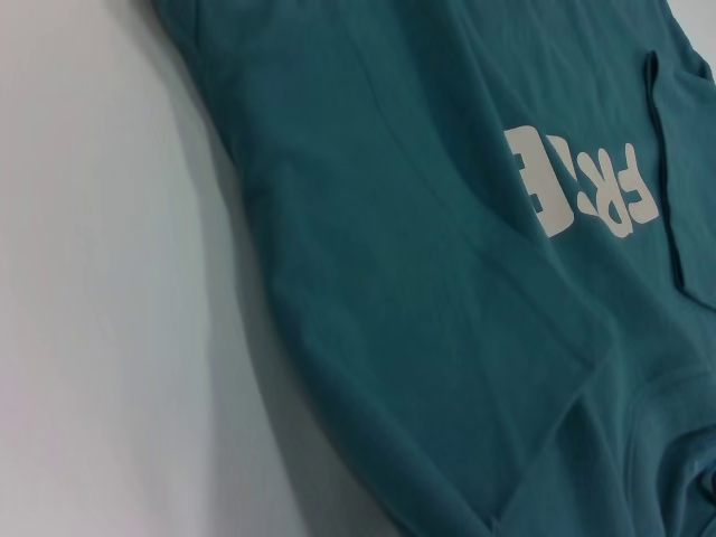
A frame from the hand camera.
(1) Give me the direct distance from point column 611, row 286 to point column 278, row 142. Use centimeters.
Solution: Looks like 16.4 centimeters.
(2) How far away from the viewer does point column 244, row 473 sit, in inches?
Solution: The camera is 6.8 inches from point column 244, row 473.
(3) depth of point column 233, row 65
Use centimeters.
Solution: Point column 233, row 65 sits about 20.1 centimeters away.
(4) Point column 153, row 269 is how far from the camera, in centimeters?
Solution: 17.5 centimeters.
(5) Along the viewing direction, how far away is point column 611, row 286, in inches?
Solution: Estimated at 11.3 inches.
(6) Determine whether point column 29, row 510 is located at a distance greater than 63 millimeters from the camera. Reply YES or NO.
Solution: YES
